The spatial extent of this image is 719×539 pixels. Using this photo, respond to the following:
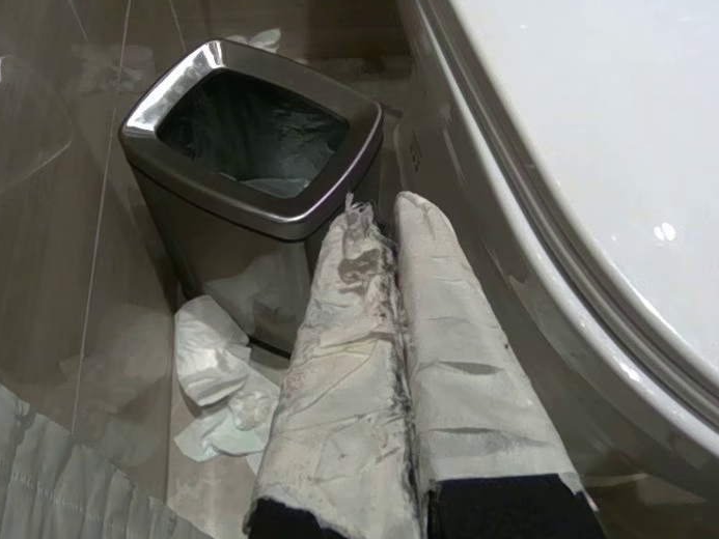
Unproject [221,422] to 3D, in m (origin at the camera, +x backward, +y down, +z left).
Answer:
(-0.754, 0.171, 0.154)

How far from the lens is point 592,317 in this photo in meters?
0.40

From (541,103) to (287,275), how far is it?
1.019ft

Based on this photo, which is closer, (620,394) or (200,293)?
(620,394)

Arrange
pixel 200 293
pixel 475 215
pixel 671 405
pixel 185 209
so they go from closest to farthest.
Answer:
pixel 671 405, pixel 475 215, pixel 185 209, pixel 200 293

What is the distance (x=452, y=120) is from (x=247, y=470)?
443 mm

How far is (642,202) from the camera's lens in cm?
39.6

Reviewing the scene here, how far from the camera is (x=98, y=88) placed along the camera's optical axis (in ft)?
2.12

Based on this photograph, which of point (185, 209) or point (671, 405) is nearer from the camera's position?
point (671, 405)

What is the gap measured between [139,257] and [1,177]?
312 millimetres

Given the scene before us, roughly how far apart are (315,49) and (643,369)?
864 millimetres

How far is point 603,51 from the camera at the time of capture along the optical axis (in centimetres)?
45.7

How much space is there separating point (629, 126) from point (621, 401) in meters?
0.17

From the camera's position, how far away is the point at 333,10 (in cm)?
103.7

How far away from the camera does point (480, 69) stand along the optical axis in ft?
1.53

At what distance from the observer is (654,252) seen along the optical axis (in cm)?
38.0

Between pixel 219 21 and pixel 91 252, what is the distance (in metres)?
0.61

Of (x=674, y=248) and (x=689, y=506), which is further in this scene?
(x=689, y=506)

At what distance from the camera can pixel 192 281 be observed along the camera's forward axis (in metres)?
0.79

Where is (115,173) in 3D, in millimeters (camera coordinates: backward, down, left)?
(-669, -97, 246)

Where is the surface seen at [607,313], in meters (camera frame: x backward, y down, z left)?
(-0.384, 0.024, -0.138)

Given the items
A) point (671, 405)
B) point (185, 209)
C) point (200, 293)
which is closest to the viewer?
point (671, 405)

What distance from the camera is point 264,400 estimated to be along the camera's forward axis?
762 mm
